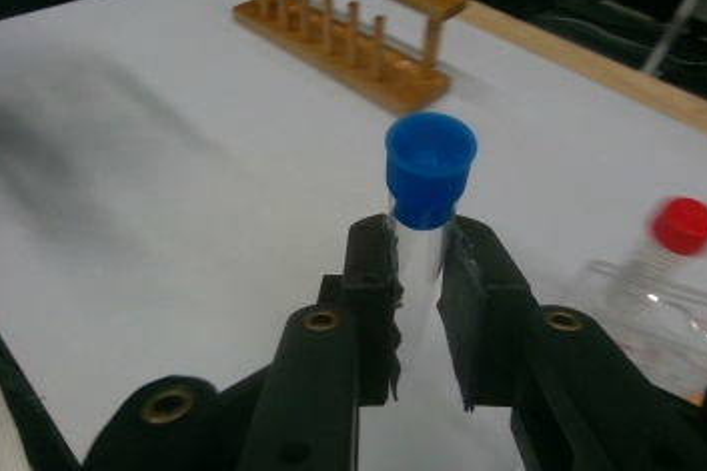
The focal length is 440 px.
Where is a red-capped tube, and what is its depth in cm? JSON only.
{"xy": [675, 241], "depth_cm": 15.2}
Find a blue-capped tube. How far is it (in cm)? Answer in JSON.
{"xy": [429, 185], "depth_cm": 7.1}
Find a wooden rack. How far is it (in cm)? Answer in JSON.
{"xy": [351, 45], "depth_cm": 37.9}
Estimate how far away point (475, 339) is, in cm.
7.9
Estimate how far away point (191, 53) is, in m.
0.425
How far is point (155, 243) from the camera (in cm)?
28.4
